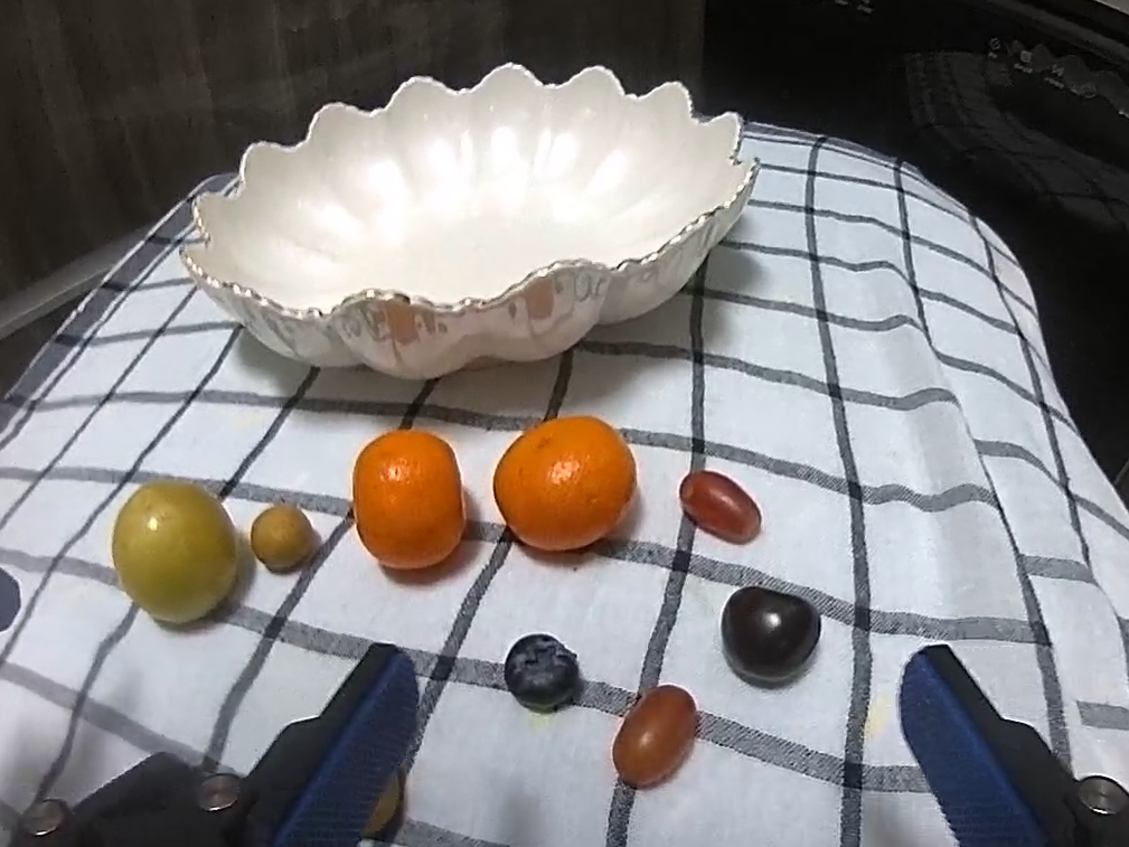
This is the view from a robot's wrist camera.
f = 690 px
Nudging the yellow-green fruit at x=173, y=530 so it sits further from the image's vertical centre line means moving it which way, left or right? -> left
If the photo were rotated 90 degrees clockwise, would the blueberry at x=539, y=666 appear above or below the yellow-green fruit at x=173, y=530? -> below
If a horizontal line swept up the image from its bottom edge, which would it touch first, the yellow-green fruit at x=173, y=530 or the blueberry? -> the blueberry
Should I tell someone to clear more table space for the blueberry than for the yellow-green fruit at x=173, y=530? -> no
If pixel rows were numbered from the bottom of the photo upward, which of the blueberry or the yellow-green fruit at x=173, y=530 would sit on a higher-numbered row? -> the yellow-green fruit
